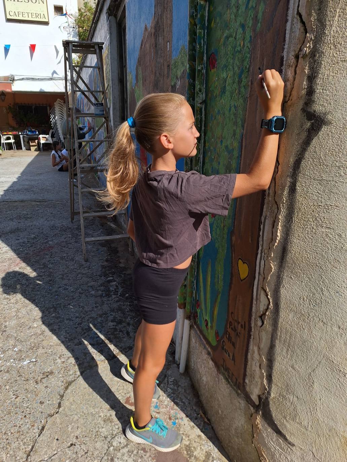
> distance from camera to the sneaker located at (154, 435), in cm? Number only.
149.6
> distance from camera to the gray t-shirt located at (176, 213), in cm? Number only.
122.1
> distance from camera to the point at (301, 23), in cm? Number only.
101.9
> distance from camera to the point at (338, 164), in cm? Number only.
97.8
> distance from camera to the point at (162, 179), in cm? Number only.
121.2
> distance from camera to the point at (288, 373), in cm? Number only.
116.4
